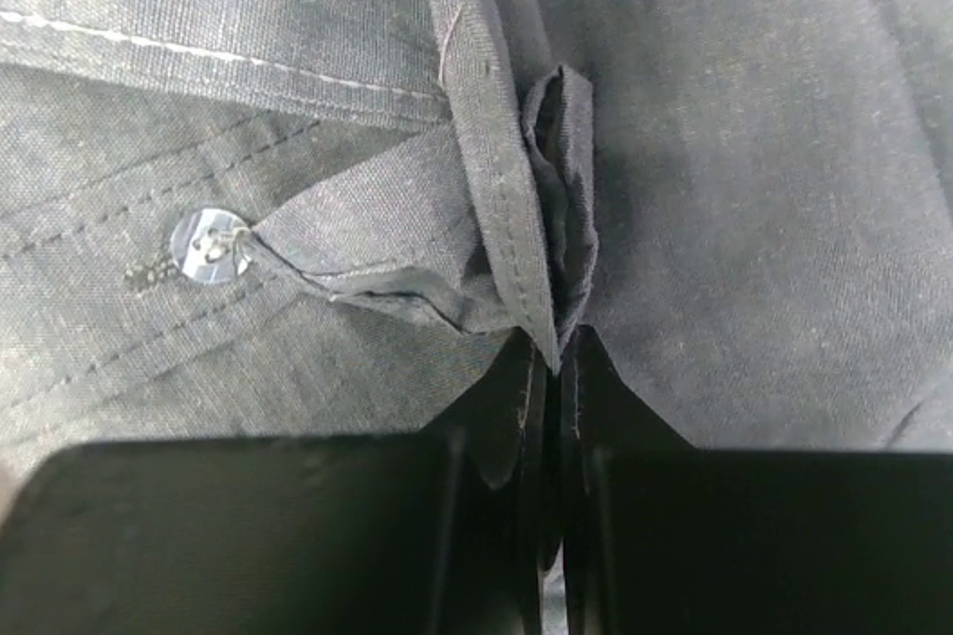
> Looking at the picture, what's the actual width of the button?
0.012 m.
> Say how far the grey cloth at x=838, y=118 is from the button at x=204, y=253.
0.126 m.
